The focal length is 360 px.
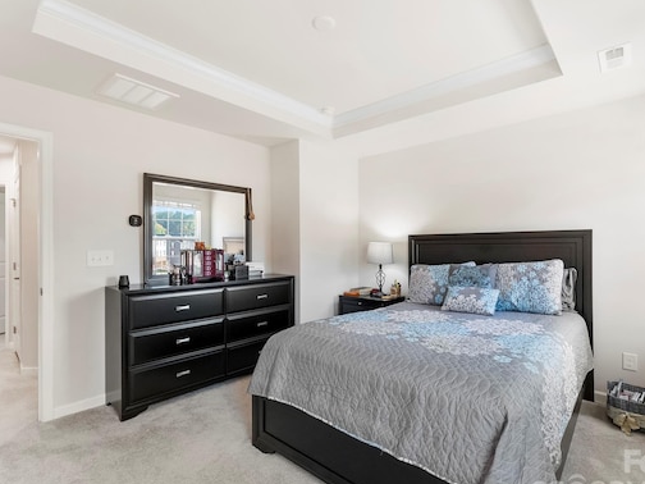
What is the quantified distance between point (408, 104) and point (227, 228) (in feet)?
7.03

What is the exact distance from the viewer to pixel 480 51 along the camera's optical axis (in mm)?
2375

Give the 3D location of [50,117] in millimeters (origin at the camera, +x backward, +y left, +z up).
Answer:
(-2841, 1986, 913)

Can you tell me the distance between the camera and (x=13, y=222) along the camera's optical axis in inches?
176

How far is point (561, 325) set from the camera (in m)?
2.29

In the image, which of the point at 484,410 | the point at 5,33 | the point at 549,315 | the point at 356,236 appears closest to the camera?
the point at 484,410

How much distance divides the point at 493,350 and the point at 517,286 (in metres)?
1.25

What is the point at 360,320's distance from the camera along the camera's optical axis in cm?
244

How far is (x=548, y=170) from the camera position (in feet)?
10.0

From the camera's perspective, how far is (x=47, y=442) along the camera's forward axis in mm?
2415

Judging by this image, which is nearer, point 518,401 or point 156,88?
point 518,401

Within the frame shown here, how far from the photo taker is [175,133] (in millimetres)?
3499

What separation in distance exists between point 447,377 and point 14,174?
522cm

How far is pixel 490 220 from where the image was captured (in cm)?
339

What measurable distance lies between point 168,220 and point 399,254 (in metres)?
2.43

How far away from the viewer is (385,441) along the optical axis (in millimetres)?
1512

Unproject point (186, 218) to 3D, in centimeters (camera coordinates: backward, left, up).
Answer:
(-352, 127, 22)

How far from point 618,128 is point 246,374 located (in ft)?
12.4

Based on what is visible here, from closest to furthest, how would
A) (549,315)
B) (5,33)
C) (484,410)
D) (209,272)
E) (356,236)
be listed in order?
(484,410) < (5,33) < (549,315) < (209,272) < (356,236)

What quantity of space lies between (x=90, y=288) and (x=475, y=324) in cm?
293

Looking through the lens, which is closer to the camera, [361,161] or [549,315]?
[549,315]

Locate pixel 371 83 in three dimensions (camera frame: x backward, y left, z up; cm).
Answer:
(-290, -40, 126)

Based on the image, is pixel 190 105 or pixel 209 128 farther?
pixel 209 128
